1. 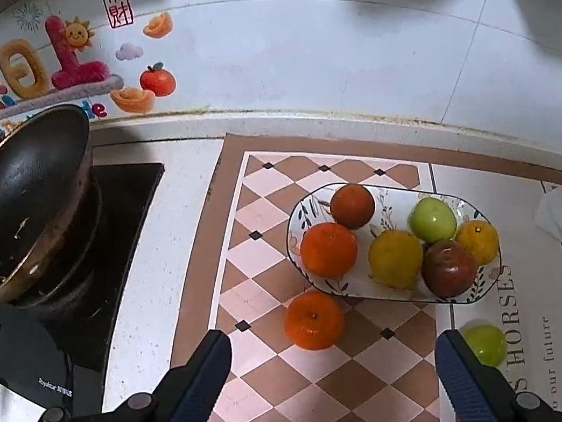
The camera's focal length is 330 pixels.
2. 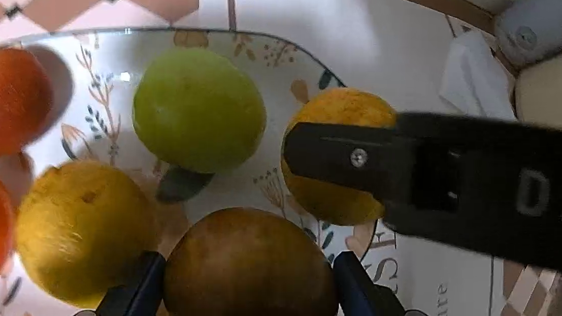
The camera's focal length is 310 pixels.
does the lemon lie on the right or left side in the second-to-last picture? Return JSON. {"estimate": "right"}
